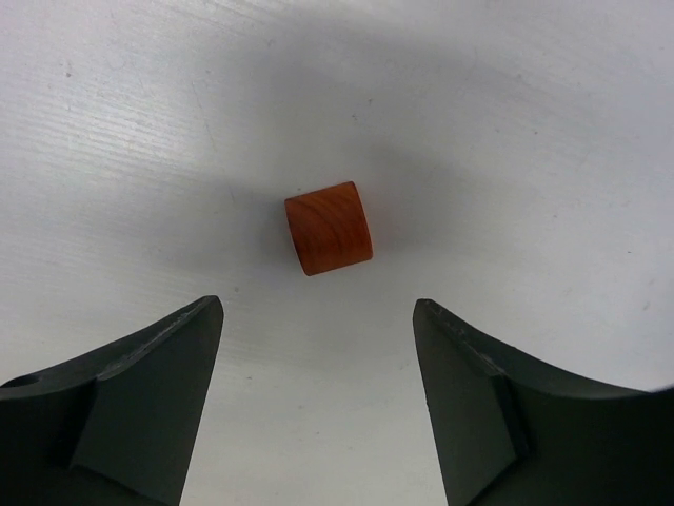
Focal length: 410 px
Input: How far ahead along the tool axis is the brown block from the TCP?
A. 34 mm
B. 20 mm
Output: A.
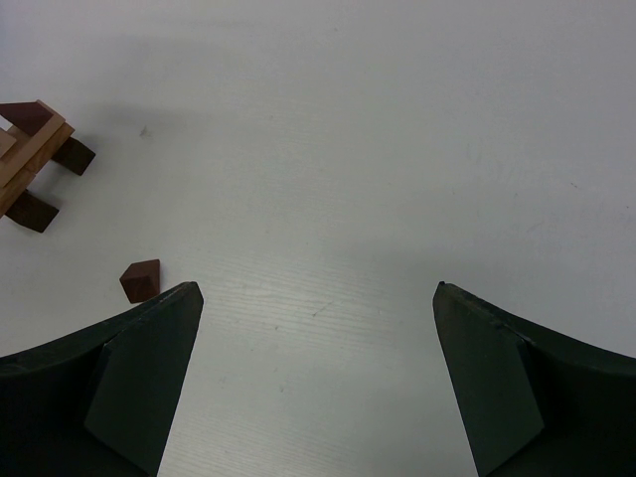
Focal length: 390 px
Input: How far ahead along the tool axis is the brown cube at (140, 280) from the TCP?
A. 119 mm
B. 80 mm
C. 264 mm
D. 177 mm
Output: A.
